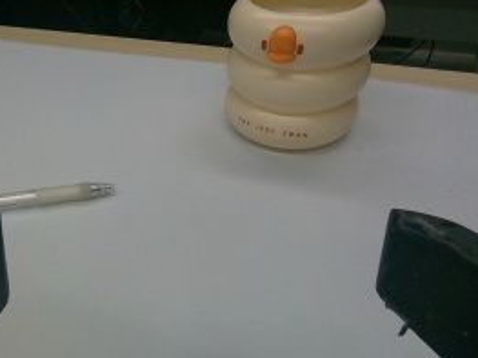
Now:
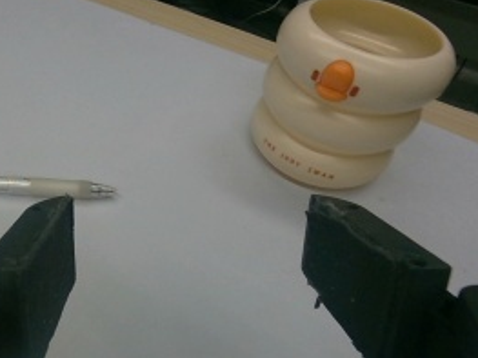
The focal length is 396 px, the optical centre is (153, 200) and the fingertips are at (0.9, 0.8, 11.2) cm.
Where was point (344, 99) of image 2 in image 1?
[294, 58]
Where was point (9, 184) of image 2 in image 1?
[18, 198]
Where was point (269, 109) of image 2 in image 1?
[237, 91]
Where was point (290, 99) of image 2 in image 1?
[251, 74]
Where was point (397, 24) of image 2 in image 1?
out of view
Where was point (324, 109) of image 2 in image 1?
[281, 75]
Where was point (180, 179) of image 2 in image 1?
[170, 167]
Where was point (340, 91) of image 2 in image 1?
[289, 53]
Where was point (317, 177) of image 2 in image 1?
[292, 138]
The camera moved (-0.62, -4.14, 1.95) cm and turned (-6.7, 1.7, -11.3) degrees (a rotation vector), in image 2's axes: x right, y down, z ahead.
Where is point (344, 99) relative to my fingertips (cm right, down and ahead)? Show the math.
Match in image 1: (294, 58)
Lens distortion: small
With the camera's turn undone = (294, 58) rotated by (6.7, -1.7, 11.3) degrees = (318, 37)
Parallax in y = 37 - 99 = -62 px
Pixels from centre = 37 - 200 = -163 px
Depth = (focal length * move down - pixels from centre * move ahead) / parallax = (396 * (-4.14) - (-163) * 1.95) / (-62) = (-1639.44 - (-317.85)) / (-62) = -1321.59 / (-62) = 21.3 cm
Right of the camera = (x - centre x) * depth / focal length = (344 - 153) * 21.3 / 396 = 10.3 cm
Down from the camera = (y - centre y) * depth / focal length = (99 - 200) * 21.3 / 396 = -5.4 cm
Offset = (right, down, depth) - fingertips = (10.3, -5.4, 21.3) - (0.9, 0.8, 11.2) = (9.4, -6.2, 10.1) cm
Between the fingers? no
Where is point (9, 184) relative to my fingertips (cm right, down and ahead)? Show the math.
Match in image 1: (18, 198)
Lens distortion: small
With the camera's turn undone = (18, 198) rotated by (6.7, -1.7, 11.3) degrees = (11, 123)
Parallax in y = 123 - 184 = -61 px
Pixels from centre = 123 - 200 = -77 px
Depth = (focal length * move down - pixels from centre * move ahead) / parallax = (396 * (-4.14) - (-77) * 1.95) / (-61) = (-1639.44 - (-150.15)) / (-61) = -1489.29 / (-61) = 24.4 cm
Right of the camera = (x - centre x) * depth / focal length = (9 - 153) * 24.4 / 396 = -8.9 cm
Down from the camera = (y - centre y) * depth / focal length = (184 - 200) * 24.4 / 396 = -1.0 cm
Offset = (right, down, depth) - fingertips = (-8.9, -1.0, 24.4) - (0.9, 0.8, 11.2) = (-9.8, -1.8, 13.2) cm
Between the fingers? no
